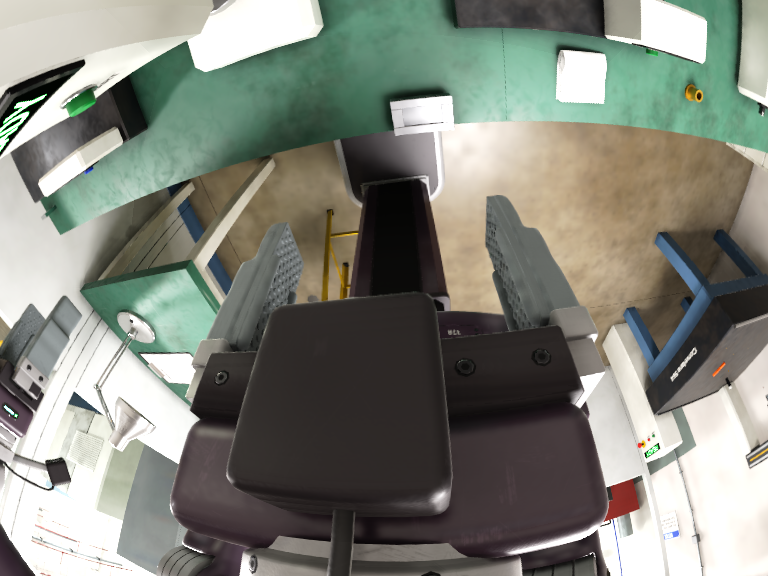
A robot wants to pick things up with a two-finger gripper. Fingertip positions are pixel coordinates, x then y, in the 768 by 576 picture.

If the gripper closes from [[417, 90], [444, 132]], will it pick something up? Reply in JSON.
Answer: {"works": true}

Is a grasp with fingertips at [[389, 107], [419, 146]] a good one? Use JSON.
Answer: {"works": false, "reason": "finger_hits_object"}

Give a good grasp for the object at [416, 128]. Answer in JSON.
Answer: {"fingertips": [[419, 90], [424, 134]]}

